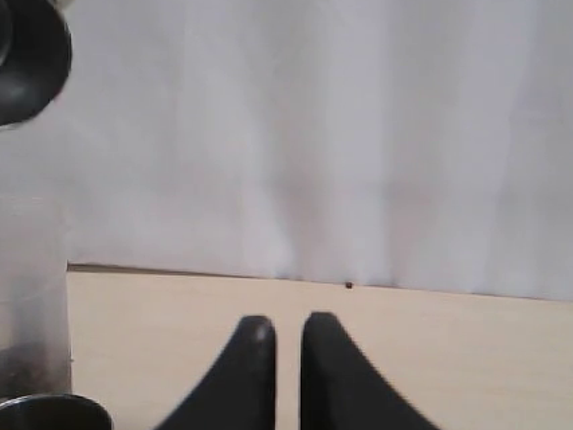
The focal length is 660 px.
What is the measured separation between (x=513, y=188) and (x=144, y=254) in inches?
15.90

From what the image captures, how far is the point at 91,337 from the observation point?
1.998ft

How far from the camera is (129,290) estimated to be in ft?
2.32

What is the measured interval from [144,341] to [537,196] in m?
0.41

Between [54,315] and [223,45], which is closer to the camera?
[54,315]

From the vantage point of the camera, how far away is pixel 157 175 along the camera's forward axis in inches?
28.07

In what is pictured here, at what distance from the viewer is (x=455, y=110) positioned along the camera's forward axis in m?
0.65

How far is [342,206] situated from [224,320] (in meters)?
0.17

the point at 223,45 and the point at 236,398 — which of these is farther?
the point at 223,45

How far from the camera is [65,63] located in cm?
26.7

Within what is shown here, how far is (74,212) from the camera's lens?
74.2 cm

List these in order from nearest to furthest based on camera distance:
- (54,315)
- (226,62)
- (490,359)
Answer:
(54,315)
(490,359)
(226,62)

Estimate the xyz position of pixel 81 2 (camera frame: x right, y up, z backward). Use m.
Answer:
(-0.203, 0.210, -0.651)

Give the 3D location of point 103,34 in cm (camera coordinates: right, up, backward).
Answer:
(-18.3, 18.1, -66.0)

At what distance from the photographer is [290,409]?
514 millimetres

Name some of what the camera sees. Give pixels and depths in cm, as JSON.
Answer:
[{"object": "container", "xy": [2, 305], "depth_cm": 39.8}]

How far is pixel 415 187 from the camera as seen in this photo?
0.68 m

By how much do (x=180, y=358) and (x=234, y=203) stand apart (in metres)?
0.20
